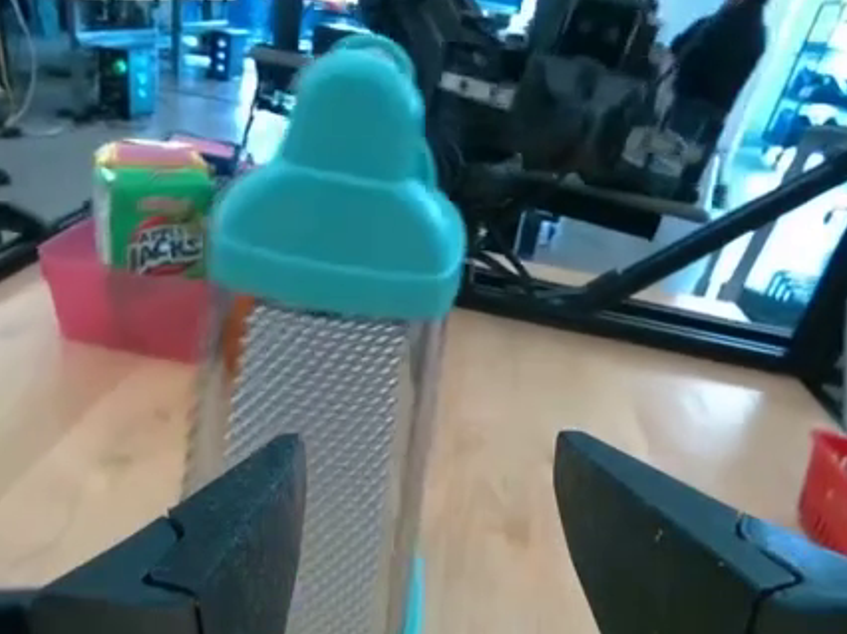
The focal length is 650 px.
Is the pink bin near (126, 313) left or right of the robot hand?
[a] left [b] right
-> a
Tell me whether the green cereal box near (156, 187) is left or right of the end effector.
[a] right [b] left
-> b
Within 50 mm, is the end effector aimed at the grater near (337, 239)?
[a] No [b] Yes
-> b
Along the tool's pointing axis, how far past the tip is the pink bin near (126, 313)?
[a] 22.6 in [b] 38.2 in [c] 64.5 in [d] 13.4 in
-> d
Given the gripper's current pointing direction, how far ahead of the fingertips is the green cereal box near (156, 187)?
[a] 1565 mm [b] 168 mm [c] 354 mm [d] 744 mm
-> c
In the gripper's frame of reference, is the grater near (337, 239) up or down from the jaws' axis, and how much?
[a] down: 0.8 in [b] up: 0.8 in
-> b
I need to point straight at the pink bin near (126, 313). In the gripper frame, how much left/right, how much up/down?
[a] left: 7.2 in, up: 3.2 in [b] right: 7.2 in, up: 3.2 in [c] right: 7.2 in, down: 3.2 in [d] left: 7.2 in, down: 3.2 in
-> d
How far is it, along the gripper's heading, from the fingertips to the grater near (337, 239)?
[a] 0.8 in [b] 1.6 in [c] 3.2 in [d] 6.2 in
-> c
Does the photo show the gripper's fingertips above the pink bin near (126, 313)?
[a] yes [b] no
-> b
